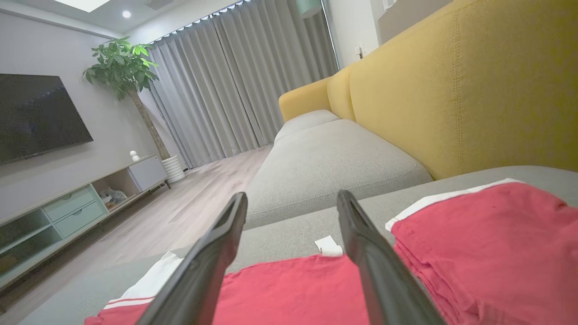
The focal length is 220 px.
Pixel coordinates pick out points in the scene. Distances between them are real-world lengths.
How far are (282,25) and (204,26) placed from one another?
115.5cm

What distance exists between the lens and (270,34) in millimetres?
3200

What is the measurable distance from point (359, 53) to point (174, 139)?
3.205 meters

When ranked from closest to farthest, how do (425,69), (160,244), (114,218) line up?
(425,69) → (160,244) → (114,218)

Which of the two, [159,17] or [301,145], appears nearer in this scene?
[301,145]

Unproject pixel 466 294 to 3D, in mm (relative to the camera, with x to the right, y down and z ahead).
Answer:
(139, 90, 170)

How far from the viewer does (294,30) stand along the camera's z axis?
10.385 ft

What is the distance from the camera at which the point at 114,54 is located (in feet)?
8.507

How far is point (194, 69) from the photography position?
3.425 meters

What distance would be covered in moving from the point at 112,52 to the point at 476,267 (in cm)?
374.8

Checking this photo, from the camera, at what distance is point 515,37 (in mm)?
384

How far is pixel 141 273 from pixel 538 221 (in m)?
0.587

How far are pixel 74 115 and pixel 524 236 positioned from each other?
3.238 meters

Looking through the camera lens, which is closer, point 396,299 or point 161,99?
point 396,299

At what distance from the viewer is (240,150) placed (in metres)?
3.806

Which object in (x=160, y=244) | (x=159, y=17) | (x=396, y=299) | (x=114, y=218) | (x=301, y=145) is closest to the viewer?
(x=396, y=299)

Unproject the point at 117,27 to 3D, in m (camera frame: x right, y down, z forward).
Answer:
(-2.484, -2.203, 3.075)

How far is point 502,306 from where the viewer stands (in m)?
0.151

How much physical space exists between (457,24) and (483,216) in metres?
0.424

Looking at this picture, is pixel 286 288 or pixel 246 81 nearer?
pixel 286 288

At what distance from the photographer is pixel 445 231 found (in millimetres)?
220

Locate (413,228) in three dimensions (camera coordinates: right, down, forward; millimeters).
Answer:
(136, 52, 242)

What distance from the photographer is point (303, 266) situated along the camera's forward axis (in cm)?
27.4
